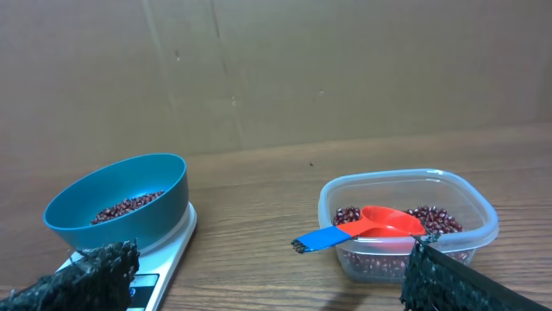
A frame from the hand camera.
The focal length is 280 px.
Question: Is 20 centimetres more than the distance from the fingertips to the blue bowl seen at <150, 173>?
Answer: No.

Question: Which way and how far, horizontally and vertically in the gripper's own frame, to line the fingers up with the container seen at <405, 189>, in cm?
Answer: The alignment correction needed for the container seen at <405, 189> in the end effector's frame is 15.8 centimetres to the right and 10.8 centimetres down.

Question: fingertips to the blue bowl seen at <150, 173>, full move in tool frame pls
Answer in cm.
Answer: The TCP reaches the blue bowl seen at <150, 173> after a tool-frame translation of 19.1 centimetres to the left, 13.3 centimetres down and 30.4 centimetres forward.

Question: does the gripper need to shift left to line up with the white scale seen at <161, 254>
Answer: Yes.

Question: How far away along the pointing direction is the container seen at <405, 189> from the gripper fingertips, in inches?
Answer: That'd be 8.6 inches.

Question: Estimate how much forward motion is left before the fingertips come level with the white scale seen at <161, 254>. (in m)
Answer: Estimated 0.187 metres.

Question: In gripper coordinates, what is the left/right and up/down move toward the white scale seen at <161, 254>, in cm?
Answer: You'd move 13.9 centimetres to the left and 18.3 centimetres down.

